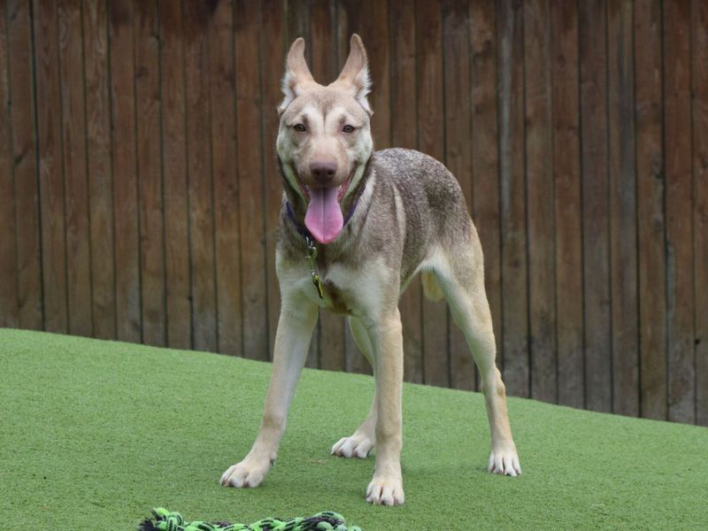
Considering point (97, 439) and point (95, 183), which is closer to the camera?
point (97, 439)

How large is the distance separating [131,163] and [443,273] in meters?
3.53

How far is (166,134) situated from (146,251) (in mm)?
871

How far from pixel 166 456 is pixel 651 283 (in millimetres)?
4072

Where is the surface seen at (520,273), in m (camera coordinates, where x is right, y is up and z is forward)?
(1.16, -0.06, 8.23)

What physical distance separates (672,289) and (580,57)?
1.71 meters

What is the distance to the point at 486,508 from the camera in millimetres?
4922

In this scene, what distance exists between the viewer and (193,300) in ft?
28.3

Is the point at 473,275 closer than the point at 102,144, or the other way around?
the point at 473,275

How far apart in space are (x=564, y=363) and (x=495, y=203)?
121 centimetres

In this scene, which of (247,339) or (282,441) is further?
(247,339)

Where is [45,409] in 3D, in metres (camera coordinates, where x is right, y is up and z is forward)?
(-1.53, -0.71, 5.84)

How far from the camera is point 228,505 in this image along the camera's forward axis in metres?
4.64

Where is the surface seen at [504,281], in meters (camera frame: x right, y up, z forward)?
(1.05, -0.11, 8.24)

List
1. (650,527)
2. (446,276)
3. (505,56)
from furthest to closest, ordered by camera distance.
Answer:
(505,56)
(446,276)
(650,527)

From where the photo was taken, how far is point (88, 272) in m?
8.73

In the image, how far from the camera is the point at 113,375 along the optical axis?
673 cm

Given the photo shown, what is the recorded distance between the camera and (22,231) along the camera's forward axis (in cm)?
878

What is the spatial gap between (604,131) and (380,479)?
13.3 feet

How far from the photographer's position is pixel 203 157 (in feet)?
28.0

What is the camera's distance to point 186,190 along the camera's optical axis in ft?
28.1

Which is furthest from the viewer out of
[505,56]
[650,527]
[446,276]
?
[505,56]

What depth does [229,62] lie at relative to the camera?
845cm
